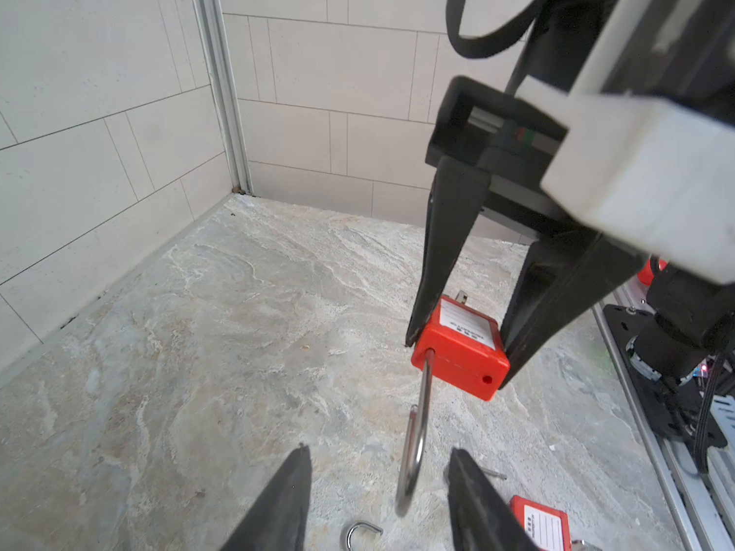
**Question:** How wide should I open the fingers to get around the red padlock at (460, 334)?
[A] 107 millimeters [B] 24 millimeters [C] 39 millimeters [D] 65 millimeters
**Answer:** [C]

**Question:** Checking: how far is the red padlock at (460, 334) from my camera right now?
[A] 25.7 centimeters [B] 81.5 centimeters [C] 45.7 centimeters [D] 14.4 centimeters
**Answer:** [D]

